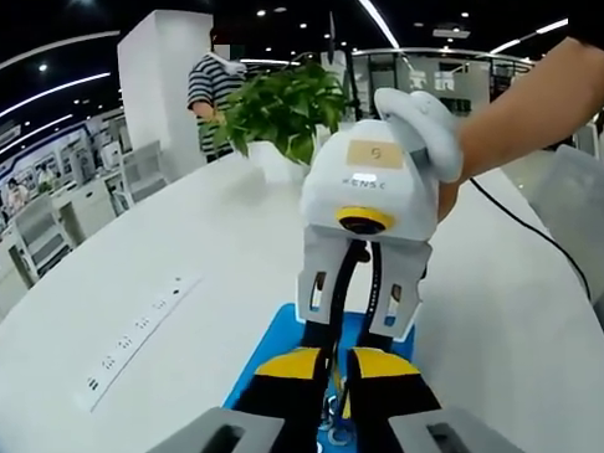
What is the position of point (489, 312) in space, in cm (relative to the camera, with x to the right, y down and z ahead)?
(20.8, 9.8, 22.9)

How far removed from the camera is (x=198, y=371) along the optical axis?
0.236m

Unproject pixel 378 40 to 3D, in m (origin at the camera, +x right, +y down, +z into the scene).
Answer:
(1.466, -3.944, 4.328)

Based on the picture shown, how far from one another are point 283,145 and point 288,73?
216 millimetres

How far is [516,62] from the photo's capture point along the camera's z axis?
3.366m

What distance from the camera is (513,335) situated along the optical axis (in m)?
0.190

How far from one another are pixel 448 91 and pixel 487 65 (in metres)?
1.203

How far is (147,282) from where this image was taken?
0.398 m

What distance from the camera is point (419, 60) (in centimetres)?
443.6

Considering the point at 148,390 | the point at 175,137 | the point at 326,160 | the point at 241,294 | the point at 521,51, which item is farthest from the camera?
the point at 521,51

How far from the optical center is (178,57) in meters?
2.459

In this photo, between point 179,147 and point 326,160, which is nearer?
point 326,160

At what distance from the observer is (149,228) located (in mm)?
611

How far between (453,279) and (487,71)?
6166 millimetres

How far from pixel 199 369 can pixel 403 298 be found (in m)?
0.226

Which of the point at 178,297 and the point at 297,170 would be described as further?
the point at 297,170

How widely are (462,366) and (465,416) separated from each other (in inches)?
7.65

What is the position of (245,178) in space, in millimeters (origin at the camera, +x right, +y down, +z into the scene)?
(-188, -158, 841)

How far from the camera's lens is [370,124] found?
0.389 ft

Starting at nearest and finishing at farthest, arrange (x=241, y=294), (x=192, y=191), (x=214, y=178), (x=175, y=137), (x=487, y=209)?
(x=241, y=294)
(x=487, y=209)
(x=192, y=191)
(x=214, y=178)
(x=175, y=137)

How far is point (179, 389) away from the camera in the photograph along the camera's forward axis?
0.708 ft

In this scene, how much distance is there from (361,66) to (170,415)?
630.7 centimetres

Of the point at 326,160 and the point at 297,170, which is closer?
the point at 326,160
